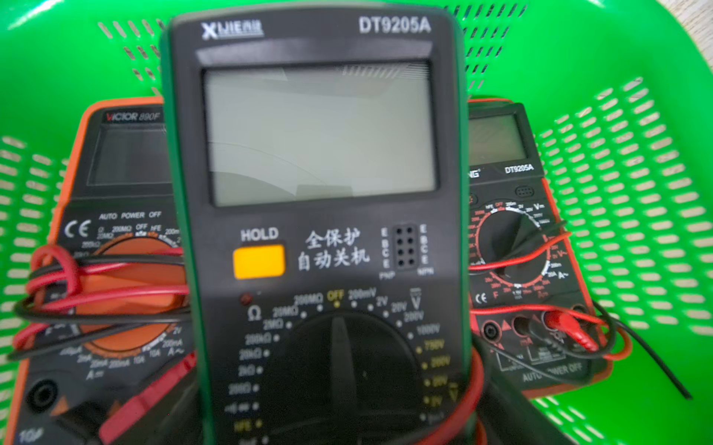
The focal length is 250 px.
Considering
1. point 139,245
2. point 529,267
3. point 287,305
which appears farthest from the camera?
point 529,267

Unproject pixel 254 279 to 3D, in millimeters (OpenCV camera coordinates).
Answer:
(-23, 15, 62)

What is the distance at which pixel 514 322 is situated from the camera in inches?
6.31

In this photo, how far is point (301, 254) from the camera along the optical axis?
6.3cm

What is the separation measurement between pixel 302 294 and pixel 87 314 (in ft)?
0.47

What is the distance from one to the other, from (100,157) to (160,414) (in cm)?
16.3

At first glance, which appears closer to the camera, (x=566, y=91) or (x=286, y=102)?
(x=286, y=102)

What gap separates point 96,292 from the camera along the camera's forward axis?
0.426ft

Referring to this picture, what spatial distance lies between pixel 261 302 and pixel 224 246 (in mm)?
16

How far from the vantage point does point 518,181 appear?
0.598ft

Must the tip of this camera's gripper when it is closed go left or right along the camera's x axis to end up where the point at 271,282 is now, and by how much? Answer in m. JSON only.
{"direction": "left", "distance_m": 0.019}

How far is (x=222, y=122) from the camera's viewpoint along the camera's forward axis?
2.57 inches

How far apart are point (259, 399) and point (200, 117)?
69 millimetres

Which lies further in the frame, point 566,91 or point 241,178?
point 566,91

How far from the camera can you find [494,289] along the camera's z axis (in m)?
0.16

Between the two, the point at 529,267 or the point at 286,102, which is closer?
the point at 286,102

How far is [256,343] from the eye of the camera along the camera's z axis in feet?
0.20

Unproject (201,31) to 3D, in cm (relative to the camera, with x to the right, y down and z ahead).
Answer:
(-3.6, -4.3, 6.2)

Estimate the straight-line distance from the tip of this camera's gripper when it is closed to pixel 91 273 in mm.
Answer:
147

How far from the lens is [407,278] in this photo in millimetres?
65

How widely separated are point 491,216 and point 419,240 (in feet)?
0.45

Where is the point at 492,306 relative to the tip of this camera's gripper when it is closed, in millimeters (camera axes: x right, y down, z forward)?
(94, 4, 66)

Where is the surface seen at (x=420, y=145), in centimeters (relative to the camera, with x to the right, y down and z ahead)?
(2.0, -1.9, 6.9)

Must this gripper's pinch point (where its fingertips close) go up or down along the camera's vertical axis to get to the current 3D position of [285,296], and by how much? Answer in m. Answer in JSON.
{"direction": "up", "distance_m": 0.032}

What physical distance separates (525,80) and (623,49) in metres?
0.05

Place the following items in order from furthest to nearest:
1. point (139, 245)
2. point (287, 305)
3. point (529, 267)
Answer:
point (529, 267) > point (139, 245) > point (287, 305)

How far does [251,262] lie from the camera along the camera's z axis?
62 millimetres
